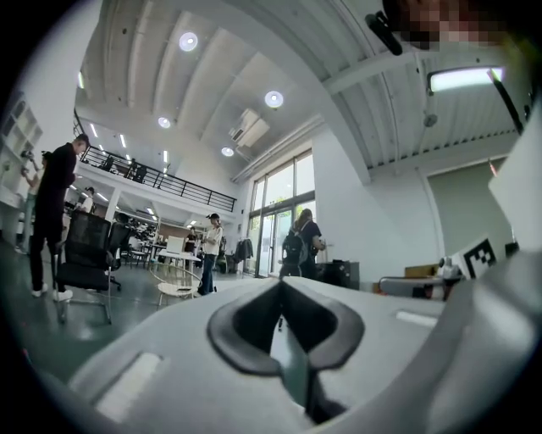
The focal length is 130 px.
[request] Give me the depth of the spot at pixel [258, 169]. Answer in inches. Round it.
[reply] Seen from the camera, the spot at pixel [258, 169] lies at a depth of 207 in.
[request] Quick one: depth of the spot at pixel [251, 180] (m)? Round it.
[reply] The spot at pixel [251, 180] lies at roughly 5.69 m from the camera.
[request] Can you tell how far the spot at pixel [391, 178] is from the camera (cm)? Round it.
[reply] Relative to the camera, the spot at pixel [391, 178] sits at a depth of 187 cm.
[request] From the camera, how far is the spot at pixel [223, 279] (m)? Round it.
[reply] From the viewpoint of this photo, the spot at pixel [223, 279] is 3.37 m away.
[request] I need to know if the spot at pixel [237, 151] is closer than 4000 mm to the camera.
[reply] no
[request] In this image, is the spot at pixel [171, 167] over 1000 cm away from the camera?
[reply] no
